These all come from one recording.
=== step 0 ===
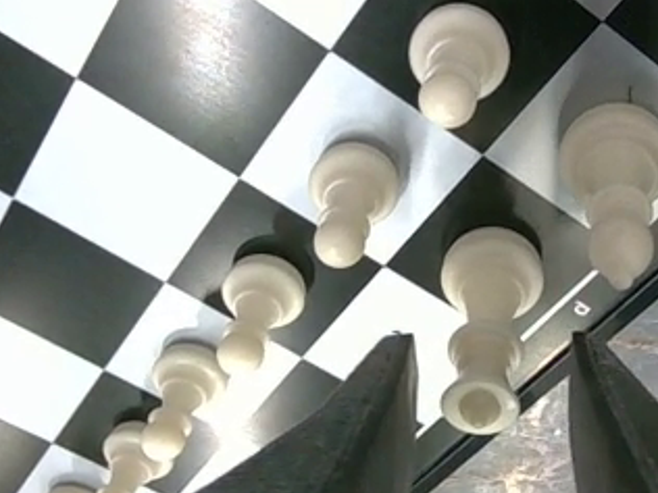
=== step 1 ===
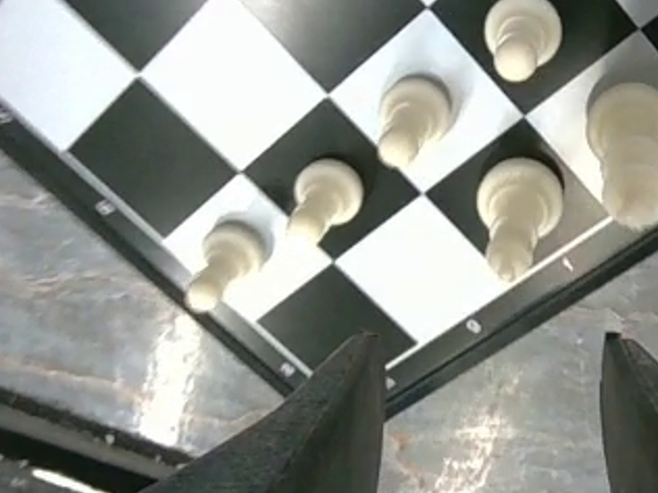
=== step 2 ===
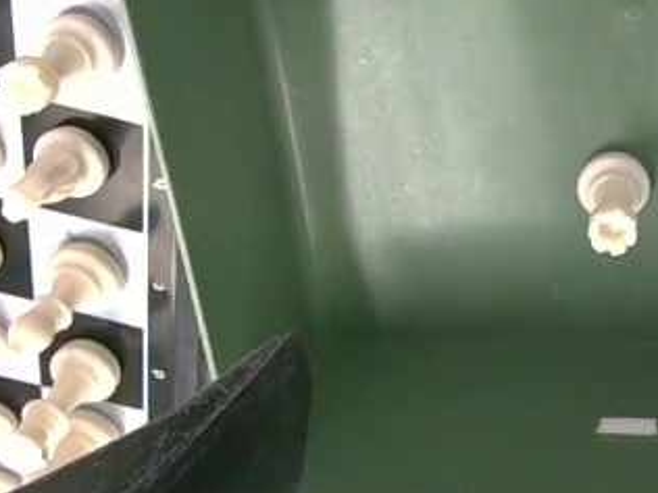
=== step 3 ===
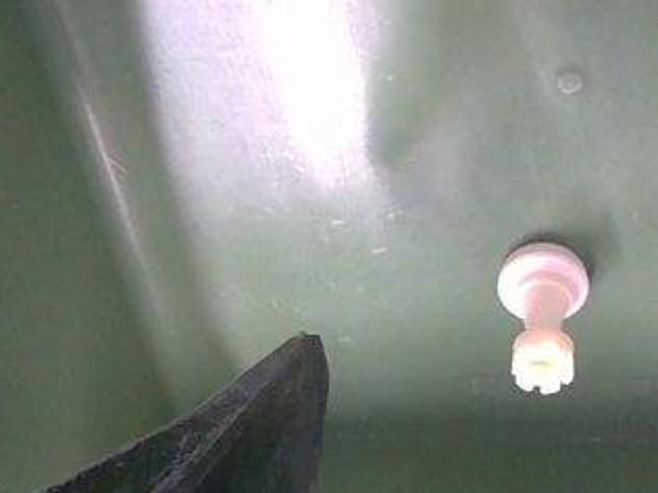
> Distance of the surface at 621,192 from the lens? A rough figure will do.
16 centimetres.
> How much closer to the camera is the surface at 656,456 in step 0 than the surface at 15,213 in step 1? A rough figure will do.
18 centimetres.
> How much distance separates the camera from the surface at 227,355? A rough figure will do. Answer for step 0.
16 centimetres.
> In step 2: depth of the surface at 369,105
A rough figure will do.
23 centimetres.
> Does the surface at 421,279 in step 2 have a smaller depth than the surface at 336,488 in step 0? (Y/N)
N.
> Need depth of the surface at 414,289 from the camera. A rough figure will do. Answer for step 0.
18 centimetres.
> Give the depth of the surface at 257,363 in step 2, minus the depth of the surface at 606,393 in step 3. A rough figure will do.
-6 centimetres.
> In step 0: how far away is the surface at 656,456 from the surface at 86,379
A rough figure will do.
15 centimetres.
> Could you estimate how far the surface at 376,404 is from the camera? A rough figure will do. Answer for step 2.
24 centimetres.
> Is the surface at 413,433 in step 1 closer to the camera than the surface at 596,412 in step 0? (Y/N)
N.
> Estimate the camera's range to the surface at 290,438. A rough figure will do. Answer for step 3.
12 centimetres.
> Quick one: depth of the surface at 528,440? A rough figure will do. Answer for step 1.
27 centimetres.
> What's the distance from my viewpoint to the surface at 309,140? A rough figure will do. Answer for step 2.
24 centimetres.
